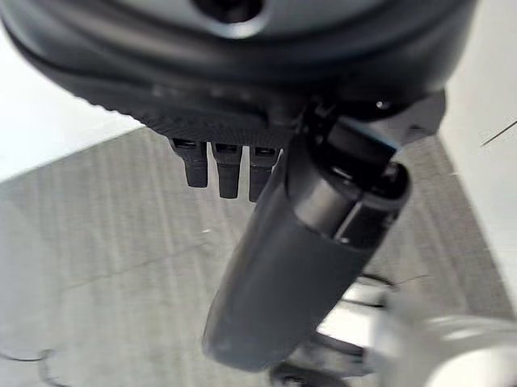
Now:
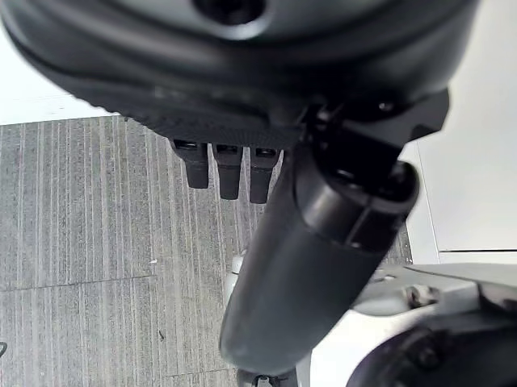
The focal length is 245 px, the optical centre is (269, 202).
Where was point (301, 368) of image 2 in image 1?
hidden
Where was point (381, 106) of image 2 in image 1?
on the gripper
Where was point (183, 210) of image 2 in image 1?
hidden
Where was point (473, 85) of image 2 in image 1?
out of view
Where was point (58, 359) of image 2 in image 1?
[142, 331]
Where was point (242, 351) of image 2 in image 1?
on the gripper
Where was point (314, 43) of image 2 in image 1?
on the gripper
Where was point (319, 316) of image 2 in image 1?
on the gripper
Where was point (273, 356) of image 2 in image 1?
on the gripper
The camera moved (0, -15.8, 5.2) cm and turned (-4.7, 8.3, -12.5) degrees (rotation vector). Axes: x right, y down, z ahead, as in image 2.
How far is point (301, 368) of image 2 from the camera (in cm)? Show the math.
In image 1: hidden, so can't triangulate
Depth by eye ≈ 12.0 cm
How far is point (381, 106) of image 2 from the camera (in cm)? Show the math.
In image 1: it moves with the camera, so can't triangulate
Depth by eye ≈ 5.3 cm
